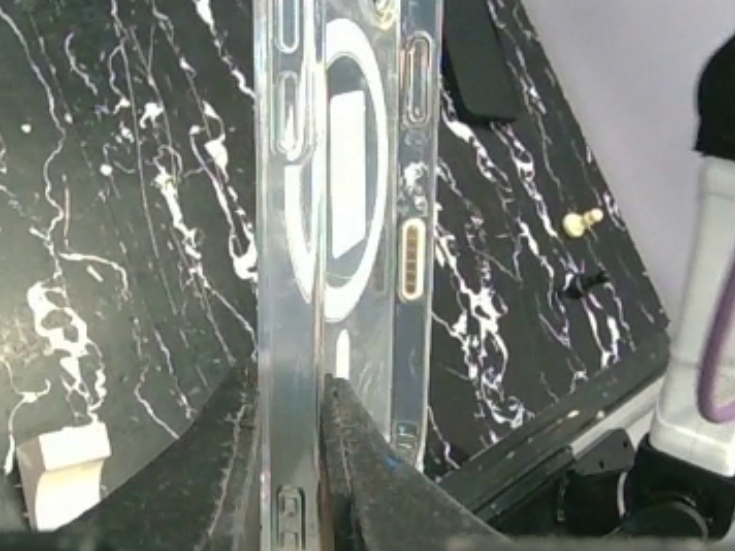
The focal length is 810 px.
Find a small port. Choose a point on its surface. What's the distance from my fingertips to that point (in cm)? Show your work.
Where the fingertips would meet: pixel (292, 392), depth ≈ 14.9 cm
Small port: pixel (411, 234), depth ≈ 18.5 cm
Forward = object depth - fingertip depth = 18.5 - 14.9 = 3.6 cm
Right of the fingertips ≈ 2.7 cm
Down from the fingertips ≈ -3.2 cm
Distance = sqrt(forward^2 + right^2 + down^2) = sqrt(3.6^2 + 2.7^2 + (-3.2)^2) = 5.5 cm
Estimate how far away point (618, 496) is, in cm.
55.6
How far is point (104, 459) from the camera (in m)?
0.378
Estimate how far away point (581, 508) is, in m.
0.579
